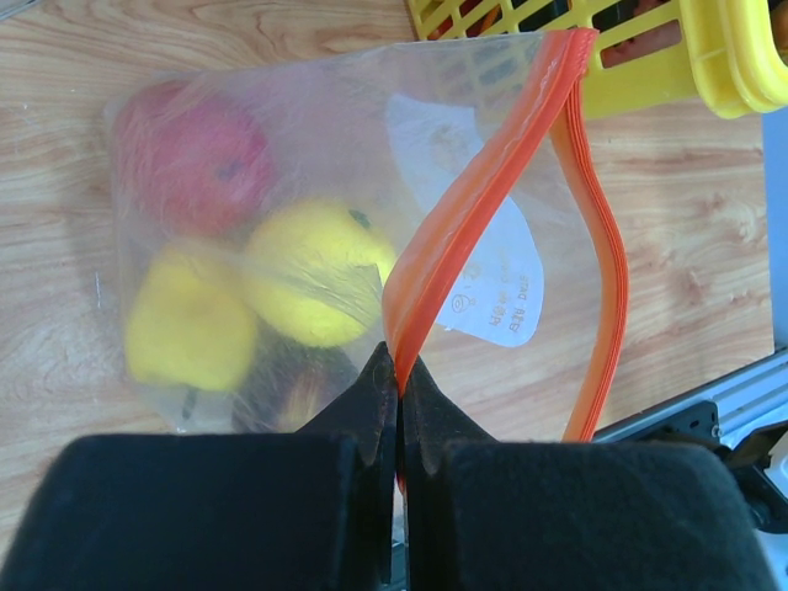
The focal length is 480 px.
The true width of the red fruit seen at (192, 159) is 90 mm.
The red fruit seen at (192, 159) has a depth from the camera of 297 mm.
